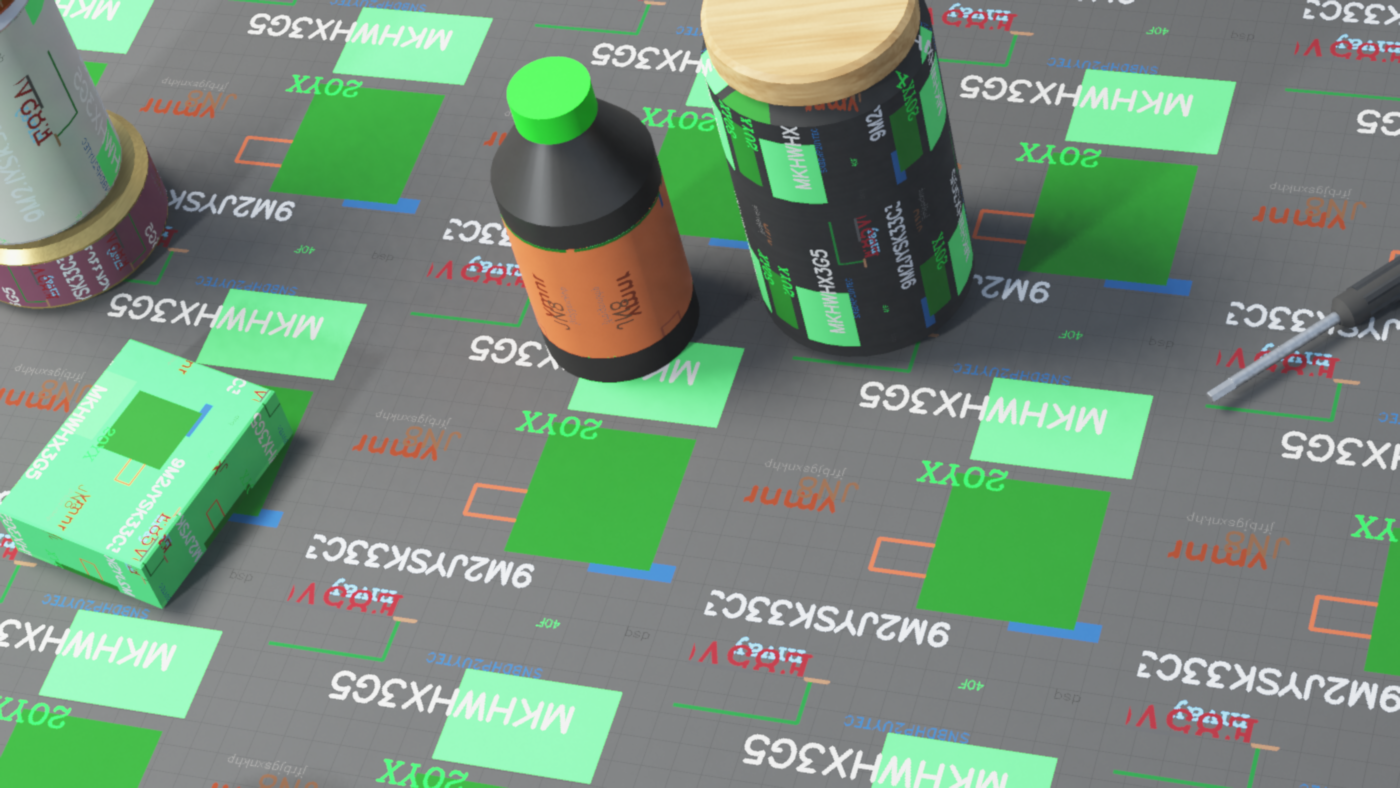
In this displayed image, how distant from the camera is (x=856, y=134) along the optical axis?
3.757 ft

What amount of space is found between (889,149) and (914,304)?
0.269ft

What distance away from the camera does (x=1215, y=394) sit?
1.192m

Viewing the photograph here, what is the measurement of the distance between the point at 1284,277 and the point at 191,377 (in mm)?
409

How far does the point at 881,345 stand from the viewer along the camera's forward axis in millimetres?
1231

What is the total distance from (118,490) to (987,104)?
367mm

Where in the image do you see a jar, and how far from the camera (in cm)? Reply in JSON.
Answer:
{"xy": [841, 167], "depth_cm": 115.6}

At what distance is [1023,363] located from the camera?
4.027ft

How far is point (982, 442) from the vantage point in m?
1.208

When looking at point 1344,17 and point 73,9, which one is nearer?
point 1344,17

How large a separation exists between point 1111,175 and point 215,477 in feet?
1.169

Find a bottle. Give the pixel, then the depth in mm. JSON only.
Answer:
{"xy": [592, 227], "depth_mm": 1191}

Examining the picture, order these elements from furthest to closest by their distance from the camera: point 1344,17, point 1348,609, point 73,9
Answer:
point 73,9, point 1344,17, point 1348,609

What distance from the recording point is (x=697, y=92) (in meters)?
1.344

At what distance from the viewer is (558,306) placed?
122.9 centimetres

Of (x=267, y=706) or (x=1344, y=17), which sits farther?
(x=1344, y=17)

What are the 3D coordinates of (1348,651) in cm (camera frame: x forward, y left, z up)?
(112.6, -21.8, -8.6)

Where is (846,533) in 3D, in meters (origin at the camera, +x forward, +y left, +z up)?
(1.194, -0.052, -0.050)

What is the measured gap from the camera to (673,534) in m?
1.208
